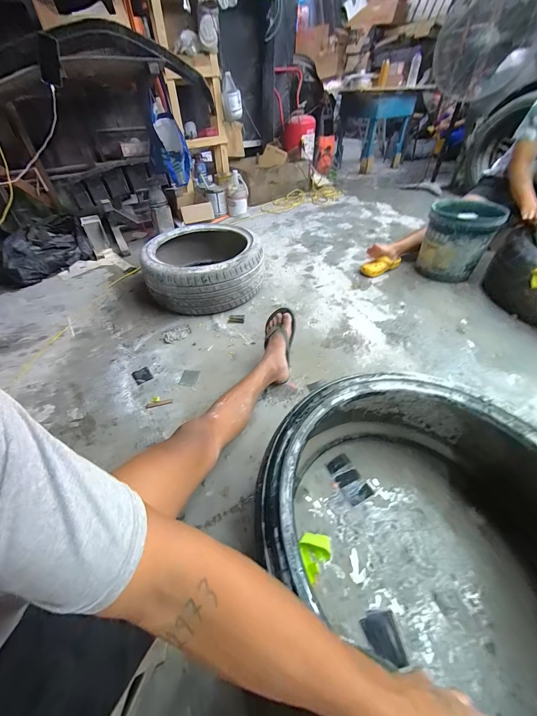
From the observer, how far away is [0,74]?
0.99 m

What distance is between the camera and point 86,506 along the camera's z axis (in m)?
0.21

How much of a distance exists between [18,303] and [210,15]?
2172 mm

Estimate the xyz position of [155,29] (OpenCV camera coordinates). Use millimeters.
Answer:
(-668, -1949, 1466)

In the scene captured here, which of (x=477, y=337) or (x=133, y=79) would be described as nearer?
(x=477, y=337)

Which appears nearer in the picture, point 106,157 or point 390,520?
point 390,520

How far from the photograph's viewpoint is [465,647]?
558 millimetres

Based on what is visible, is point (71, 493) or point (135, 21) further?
point (135, 21)

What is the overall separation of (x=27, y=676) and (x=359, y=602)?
0.55m

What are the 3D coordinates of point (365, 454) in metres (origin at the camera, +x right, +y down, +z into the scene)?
(0.263, 0.259, 0.804)

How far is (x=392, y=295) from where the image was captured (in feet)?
4.41

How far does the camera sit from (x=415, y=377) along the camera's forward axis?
68.4cm

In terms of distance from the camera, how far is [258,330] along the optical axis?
3.888ft

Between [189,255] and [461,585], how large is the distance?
1.55m

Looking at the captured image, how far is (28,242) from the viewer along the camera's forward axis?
1482 mm

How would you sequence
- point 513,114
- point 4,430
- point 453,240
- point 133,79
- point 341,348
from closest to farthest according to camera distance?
point 4,430 → point 341,348 → point 453,240 → point 133,79 → point 513,114

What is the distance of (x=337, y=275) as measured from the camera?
149.4 cm

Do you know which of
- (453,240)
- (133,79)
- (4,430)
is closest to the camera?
(4,430)

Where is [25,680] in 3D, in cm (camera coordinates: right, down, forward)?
(-25.2, 33.0, 29.9)

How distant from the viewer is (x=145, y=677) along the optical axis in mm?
479

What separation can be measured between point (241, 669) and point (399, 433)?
695 millimetres

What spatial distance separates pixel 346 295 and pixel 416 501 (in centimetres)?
91.0

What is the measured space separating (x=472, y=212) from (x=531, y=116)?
1.410 feet
